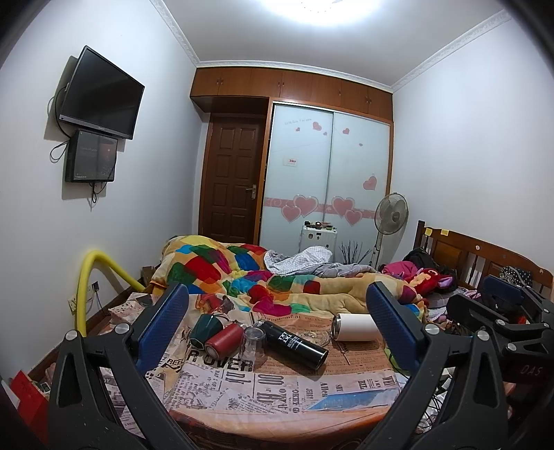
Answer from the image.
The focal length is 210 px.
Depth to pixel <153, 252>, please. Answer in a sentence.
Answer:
In this image, the depth of pixel <153, 252> is roughly 191.7 cm.
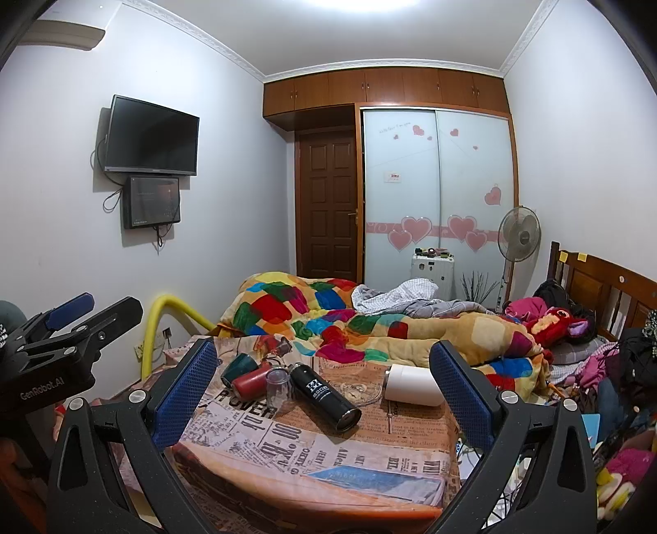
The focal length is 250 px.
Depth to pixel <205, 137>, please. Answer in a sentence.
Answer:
In this image, the depth of pixel <205, 137> is roughly 162.4 cm.
